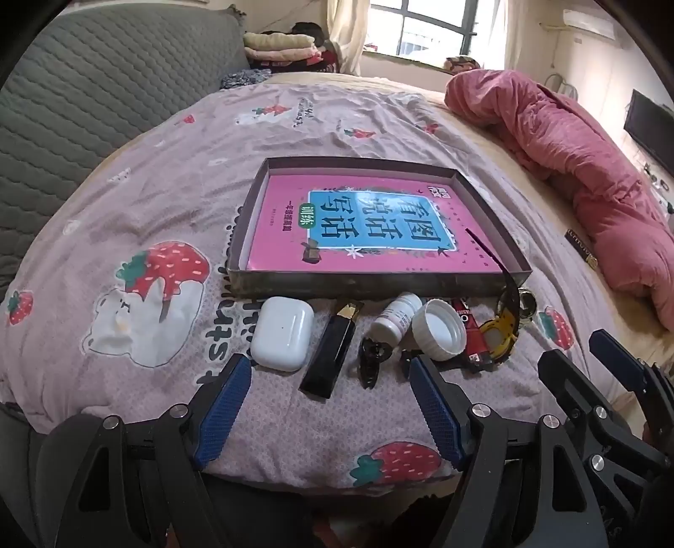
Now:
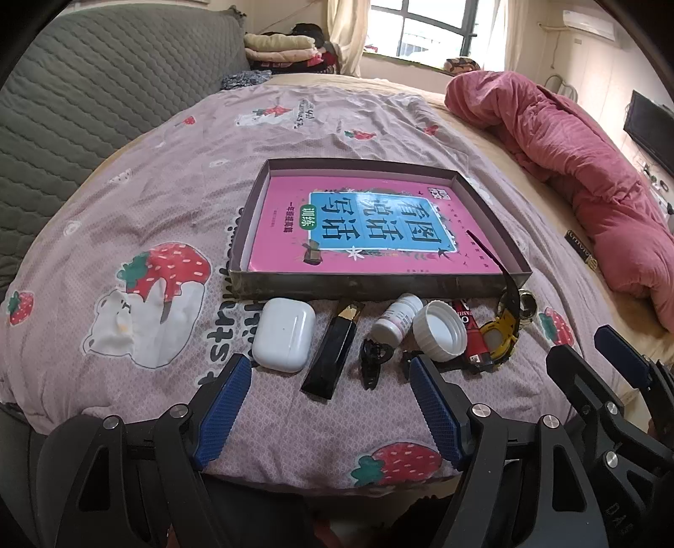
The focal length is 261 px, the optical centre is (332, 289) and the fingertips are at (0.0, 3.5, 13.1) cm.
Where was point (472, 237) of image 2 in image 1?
[471, 236]
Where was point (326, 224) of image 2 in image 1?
[325, 222]
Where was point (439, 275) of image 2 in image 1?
[438, 273]
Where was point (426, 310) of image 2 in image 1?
[425, 309]
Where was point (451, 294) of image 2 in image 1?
[450, 293]
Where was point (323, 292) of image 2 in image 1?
[322, 290]
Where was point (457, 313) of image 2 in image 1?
[457, 312]
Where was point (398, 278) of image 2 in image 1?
[397, 276]
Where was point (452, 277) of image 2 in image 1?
[452, 276]
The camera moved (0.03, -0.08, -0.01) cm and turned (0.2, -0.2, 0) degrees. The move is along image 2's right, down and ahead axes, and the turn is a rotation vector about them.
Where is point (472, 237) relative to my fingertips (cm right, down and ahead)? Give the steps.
Same point in image 1: (471, 236)
Lens distortion: too large to triangulate
Depth by eye ≈ 29.3 cm
Right of the camera ≈ 17.8 cm
Down from the camera ≈ -6.5 cm
From the fingertips = (right, down, depth) - fingertips = (17.8, -6.5, 29.3) - (0.0, 3.5, 13.1) = (17.8, -10.0, 16.2) cm
Between the fingers? no
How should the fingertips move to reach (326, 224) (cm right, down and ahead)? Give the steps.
Same point in image 1: (325, 222)
Lens distortion: small
Without the rotation = (325, 222) rotated by (-0.2, 0.2, 0) degrees = (326, 223)
Parallax in y = 223 - 224 = -1 px, too small to triangulate
Depth by eye ≈ 28.8 cm
Right of the camera = (x - centre x) · depth / focal length = (326 - 332) · 28.8 / 261 = -0.7 cm
Down from the camera = (y - centre y) · depth / focal length = (224 - 289) · 28.8 / 261 = -7.2 cm
From the fingertips = (right, down, depth) - fingertips = (-0.7, -7.2, 28.8) - (0.0, 3.5, 13.1) = (-0.7, -10.7, 15.7) cm
Between the fingers? no
